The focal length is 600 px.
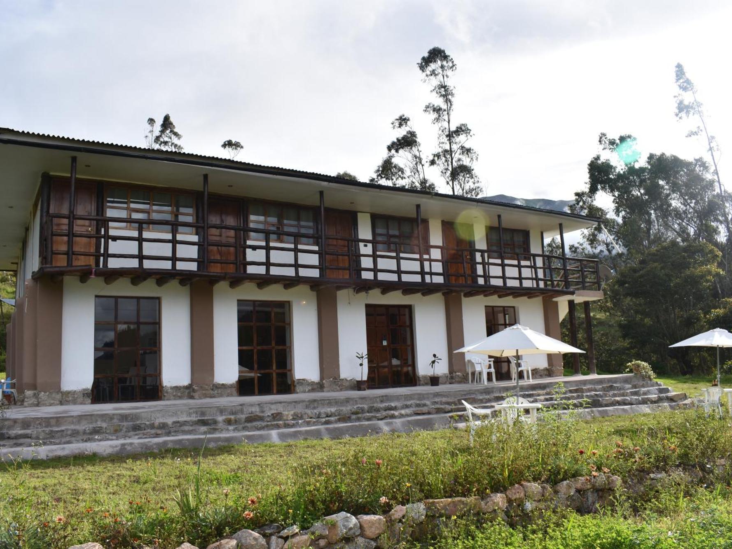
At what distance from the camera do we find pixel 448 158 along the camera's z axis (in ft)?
114

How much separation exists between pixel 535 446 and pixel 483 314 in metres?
11.8

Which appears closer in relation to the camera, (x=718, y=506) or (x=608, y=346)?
(x=718, y=506)

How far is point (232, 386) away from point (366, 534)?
9302mm

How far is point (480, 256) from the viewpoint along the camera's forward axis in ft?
62.8

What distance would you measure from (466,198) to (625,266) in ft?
56.2

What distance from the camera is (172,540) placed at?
4553 mm

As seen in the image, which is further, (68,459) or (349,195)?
(349,195)

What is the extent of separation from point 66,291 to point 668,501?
11.4 m

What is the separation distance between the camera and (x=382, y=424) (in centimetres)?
1105

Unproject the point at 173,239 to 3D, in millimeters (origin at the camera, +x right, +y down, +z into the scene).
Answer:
(-4142, -753, 12935)

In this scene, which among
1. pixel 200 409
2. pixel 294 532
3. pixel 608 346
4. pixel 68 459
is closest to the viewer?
pixel 294 532

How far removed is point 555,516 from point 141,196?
37.3 feet

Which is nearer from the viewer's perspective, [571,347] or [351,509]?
[351,509]

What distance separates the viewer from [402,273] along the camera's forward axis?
16216mm

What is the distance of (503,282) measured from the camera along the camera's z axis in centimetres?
1847

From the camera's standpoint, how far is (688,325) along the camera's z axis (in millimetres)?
27915

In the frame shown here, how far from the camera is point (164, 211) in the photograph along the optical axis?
14030mm

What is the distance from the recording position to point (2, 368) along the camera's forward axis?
2671 cm

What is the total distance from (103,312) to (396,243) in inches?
298

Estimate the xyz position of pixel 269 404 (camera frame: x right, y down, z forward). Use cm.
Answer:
(-177, 238, 1108)

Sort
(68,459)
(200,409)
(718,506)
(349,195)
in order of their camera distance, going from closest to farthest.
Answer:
(718,506) < (68,459) < (200,409) < (349,195)

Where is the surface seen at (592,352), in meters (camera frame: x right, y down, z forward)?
(7.54, 2.60, 20.19)
